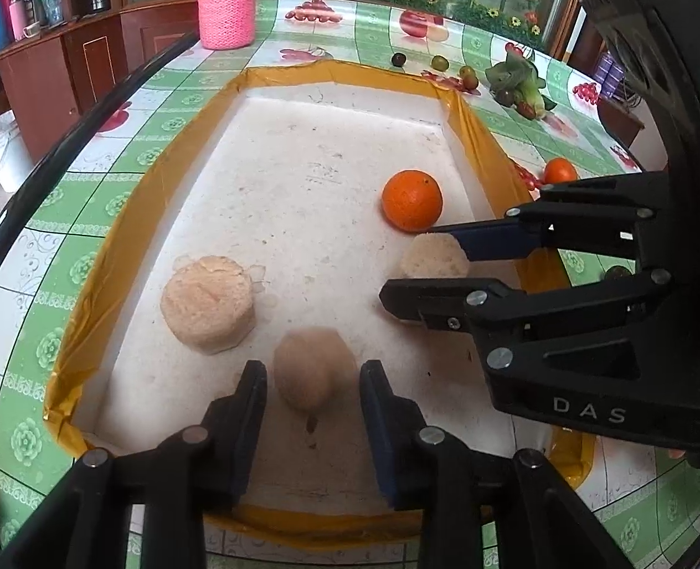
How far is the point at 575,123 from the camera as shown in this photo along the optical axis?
451mm

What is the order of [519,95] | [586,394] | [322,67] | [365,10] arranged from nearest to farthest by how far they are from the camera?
[586,394] → [322,67] → [519,95] → [365,10]

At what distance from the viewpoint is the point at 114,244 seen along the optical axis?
0.11 meters

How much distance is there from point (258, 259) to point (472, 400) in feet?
0.39

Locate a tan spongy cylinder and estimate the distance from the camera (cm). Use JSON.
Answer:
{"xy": [209, 305], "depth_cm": 11.3}

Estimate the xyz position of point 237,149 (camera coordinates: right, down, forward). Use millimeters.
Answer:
(-75, -93, 210)

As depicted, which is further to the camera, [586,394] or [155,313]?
[155,313]

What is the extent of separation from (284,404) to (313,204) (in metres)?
0.12

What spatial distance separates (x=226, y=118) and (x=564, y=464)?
0.914 feet

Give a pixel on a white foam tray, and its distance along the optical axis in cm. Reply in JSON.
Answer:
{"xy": [96, 288], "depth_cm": 9.9}

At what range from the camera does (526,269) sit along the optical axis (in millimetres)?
151

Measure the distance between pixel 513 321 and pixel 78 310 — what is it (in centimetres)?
14.0

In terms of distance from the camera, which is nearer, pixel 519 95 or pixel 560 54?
pixel 519 95

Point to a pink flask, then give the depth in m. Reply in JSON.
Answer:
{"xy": [228, 0], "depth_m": 0.286}

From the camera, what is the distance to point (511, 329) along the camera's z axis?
0.298ft

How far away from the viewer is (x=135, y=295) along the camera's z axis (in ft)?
0.42

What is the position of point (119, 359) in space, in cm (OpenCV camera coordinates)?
(-9.5, 3.2, 11.6)

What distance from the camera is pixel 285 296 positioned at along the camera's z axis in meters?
0.15

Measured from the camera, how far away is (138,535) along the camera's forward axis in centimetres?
7.9

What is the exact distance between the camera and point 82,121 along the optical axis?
202 mm
